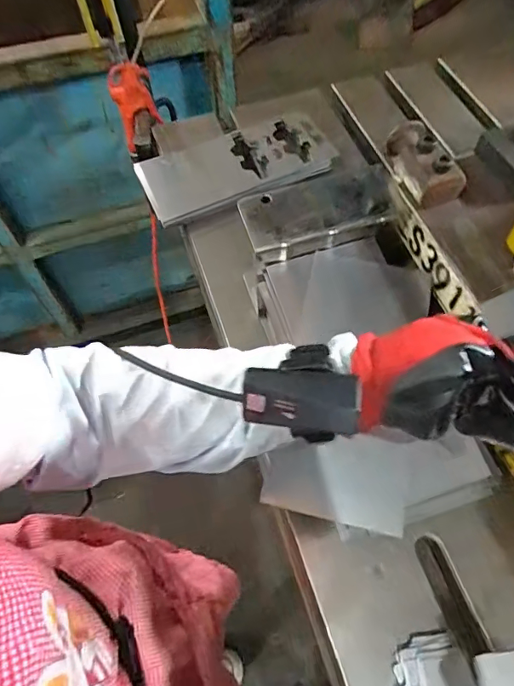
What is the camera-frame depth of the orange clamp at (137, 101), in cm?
77.6
